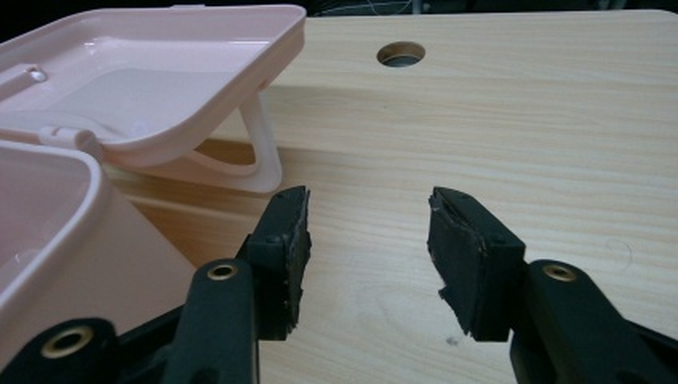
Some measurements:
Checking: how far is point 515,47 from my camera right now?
Roughly 0.33m.
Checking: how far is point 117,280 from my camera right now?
Roughly 0.12m.
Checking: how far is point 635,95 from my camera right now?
Roughly 0.27m.
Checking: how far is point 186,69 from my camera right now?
Roughly 0.25m.
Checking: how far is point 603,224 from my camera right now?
Roughly 0.21m.
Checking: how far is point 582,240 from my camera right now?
Roughly 0.20m.
